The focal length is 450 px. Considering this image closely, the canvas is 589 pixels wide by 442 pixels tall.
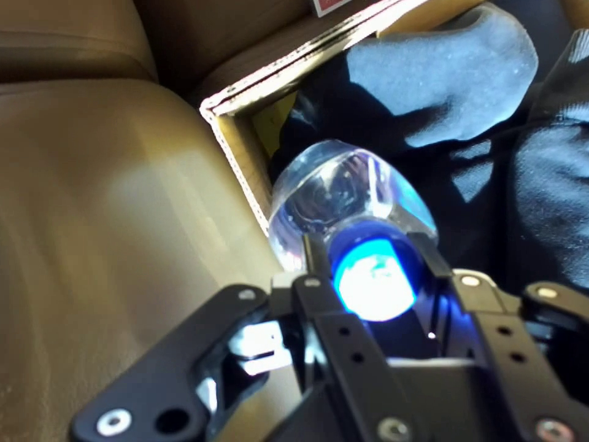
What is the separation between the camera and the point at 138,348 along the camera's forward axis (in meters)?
0.175

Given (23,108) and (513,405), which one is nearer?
(513,405)

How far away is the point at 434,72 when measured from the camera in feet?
0.889

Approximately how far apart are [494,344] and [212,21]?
0.468m

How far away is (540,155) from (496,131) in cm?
3.2

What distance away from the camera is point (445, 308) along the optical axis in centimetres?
14.1

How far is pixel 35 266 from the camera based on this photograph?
6.16 inches

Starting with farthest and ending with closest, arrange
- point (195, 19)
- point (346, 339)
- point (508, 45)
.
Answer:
point (195, 19) → point (508, 45) → point (346, 339)

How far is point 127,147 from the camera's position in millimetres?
243

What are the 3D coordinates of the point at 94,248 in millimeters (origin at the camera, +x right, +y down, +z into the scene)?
(-82, 11, 182)

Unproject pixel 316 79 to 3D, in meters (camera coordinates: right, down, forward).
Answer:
(0.015, -0.101, 0.320)

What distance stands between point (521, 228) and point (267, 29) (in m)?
0.336

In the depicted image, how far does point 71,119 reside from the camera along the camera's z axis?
0.214 metres

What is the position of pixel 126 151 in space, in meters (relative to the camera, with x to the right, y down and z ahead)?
(-0.090, -0.037, 0.241)

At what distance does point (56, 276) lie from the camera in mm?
161

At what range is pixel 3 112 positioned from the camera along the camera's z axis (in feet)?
0.596

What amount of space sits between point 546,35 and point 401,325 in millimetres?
309

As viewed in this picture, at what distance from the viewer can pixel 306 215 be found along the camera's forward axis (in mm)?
197

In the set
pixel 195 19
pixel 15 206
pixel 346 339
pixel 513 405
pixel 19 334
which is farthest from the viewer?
pixel 195 19

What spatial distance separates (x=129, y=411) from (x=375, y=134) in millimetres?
269

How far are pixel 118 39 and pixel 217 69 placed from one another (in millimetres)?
206

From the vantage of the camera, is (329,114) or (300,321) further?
(329,114)

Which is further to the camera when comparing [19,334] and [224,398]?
[19,334]
